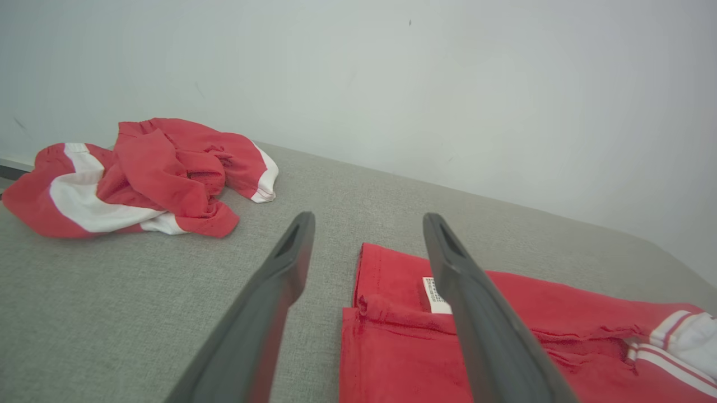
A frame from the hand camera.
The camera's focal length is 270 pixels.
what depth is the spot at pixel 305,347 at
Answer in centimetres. Roughly 18.5 centimetres from the viewpoint.
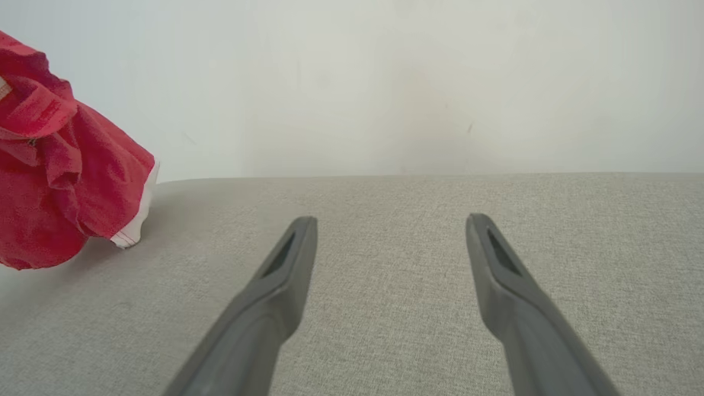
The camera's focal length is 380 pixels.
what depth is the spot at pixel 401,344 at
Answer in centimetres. Roughly 21.1 centimetres from the viewpoint.
